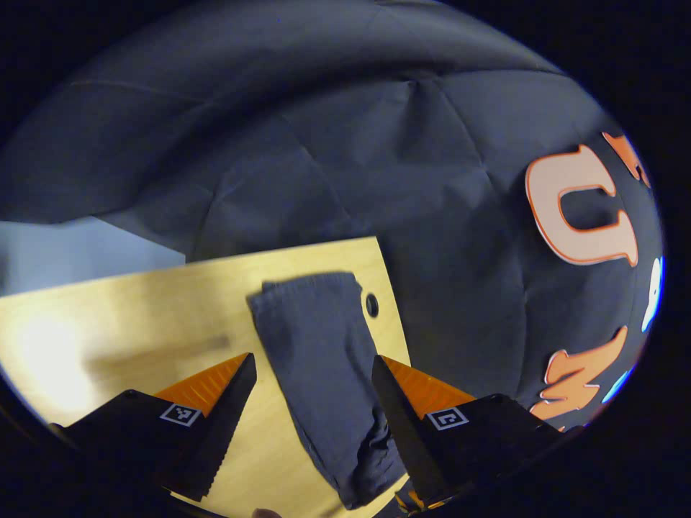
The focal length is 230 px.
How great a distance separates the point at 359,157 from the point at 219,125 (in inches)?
14.32

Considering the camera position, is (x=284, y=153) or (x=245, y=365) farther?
(x=284, y=153)

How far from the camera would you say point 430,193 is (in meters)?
0.547

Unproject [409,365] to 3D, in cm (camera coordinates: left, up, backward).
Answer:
(-20.9, -36.6, -62.3)

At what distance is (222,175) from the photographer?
0.543m

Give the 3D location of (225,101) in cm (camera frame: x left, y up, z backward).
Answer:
(23.5, 38.3, -32.7)

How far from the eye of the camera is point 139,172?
0.377 meters

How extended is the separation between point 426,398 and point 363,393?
33.8 centimetres

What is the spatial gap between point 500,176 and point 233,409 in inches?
25.67

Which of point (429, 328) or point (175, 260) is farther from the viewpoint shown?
point (175, 260)

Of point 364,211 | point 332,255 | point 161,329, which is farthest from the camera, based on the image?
point 364,211

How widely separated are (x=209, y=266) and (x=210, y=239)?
60.4cm

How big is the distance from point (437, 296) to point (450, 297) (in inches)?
1.47

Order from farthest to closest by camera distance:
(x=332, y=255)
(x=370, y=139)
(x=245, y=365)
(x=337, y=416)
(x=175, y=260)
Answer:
1. (x=175, y=260)
2. (x=370, y=139)
3. (x=332, y=255)
4. (x=337, y=416)
5. (x=245, y=365)

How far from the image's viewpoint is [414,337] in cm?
62.5

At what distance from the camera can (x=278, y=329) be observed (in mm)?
245

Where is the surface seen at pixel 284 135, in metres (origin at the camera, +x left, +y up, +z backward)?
(0.144, 0.361, -0.496)

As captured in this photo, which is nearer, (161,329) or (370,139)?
(161,329)

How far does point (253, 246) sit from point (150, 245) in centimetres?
58.0

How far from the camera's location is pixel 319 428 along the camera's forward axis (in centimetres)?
24.1

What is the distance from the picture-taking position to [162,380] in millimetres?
123

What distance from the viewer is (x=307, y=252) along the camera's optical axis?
363 mm

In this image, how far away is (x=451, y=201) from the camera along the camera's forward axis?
53.1cm
